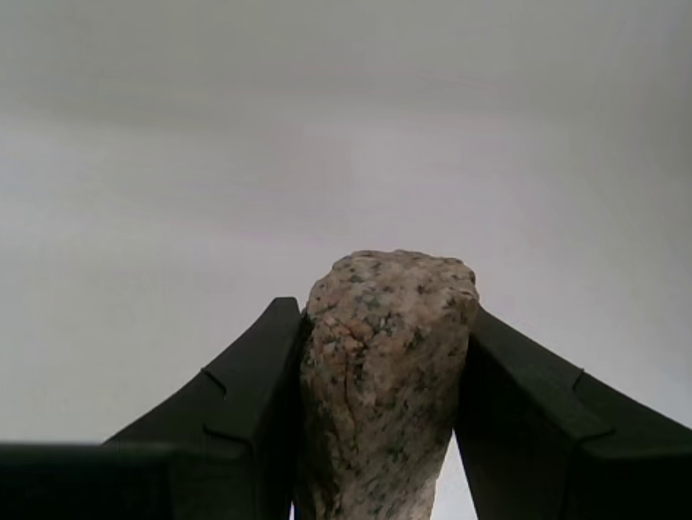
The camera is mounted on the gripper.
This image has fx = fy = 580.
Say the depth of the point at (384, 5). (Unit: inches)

Around 8.2 in.

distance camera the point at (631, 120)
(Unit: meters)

Around 0.223 m.

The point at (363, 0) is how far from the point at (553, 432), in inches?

Around 7.2 in.

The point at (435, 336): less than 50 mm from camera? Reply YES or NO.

NO.

